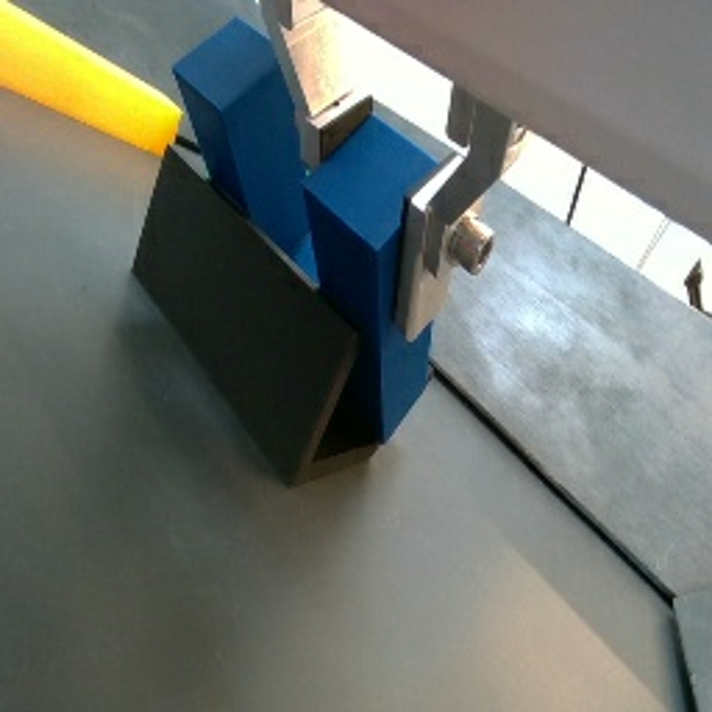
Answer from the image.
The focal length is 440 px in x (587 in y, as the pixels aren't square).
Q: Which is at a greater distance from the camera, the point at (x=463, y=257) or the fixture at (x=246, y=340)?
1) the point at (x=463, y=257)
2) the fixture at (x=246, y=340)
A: 2) the fixture at (x=246, y=340)
